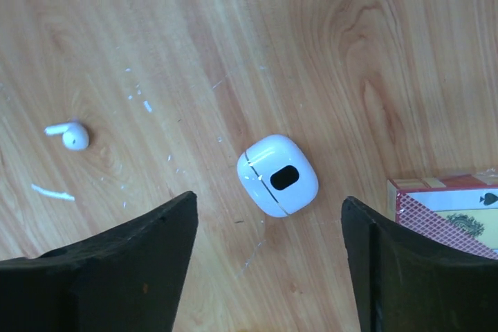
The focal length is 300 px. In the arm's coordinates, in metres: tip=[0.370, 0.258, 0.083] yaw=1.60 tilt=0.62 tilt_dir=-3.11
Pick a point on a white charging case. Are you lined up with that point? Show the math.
White charging case: pixel (277, 175)
Where the gripper would land if it went straight down: (272, 175)
Error right in the picture ≈ 0.004 m
Error up in the picture ≈ 0.000 m
Picture right, in the arm's axes = (cos(yaw), sin(yaw)) = (cos(1.60), sin(1.60)) = (-0.029, 1.000)
Picture up, in the arm's axes = (-sin(yaw), cos(yaw)) = (-1.000, -0.029)
Move = error right × picture right + error up × picture up = 0.004 × (-0.029, 1.000) + 0.000 × (-1.000, -0.029) = (0.000, 0.004) m
Target = tip + move = (0.370, 0.258) + (0.000, 0.004) = (0.370, 0.262) m
Length of the move = √(0.000² + 0.004²) = 0.004 m
Lined up (within 0.02 m)? 0.004 < 0.02, so yes
